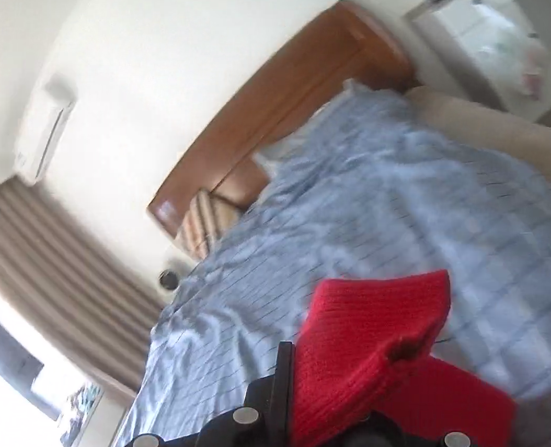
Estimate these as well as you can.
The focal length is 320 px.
Need depth of the surface at (135, 90) from the camera. Tell me briefly.
The z-distance from the camera to the surface at (135, 90) is 1.85 m.
Looking at this photo, what's the depth of the surface at (167, 254)? Tell me briefly.
The range from the camera to the surface at (167, 254) is 2.40 m.
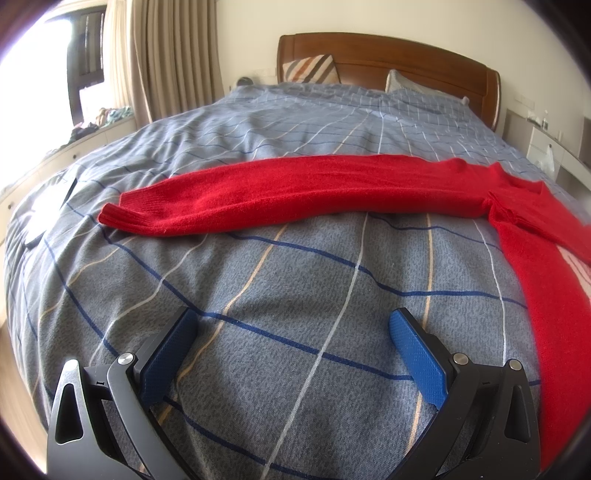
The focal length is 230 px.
Need depth of the surface at (108, 264) from the camera. Tell me briefly.
The z-distance from the camera to the surface at (108, 264) is 0.11 m.
Looking at this photo, what's the depth of the surface at (204, 247)? Tell me briefly.
The range from the camera to the surface at (204, 247) is 0.13 m.
